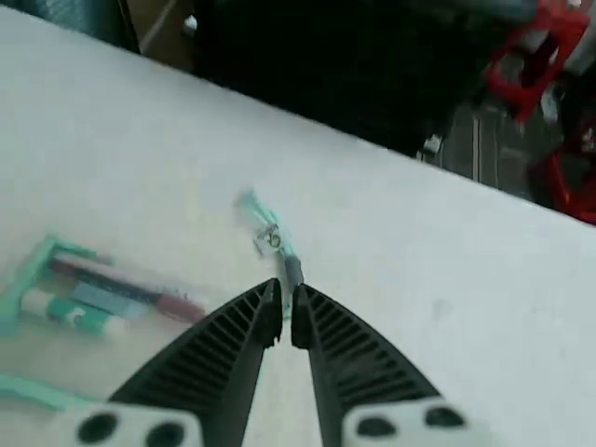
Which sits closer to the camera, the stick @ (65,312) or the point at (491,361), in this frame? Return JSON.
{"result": "stick @ (65,312)"}
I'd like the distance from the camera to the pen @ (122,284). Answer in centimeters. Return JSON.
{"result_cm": 38}
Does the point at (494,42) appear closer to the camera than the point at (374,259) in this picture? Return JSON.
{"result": false}
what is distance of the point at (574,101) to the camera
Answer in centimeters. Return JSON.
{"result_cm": 179}
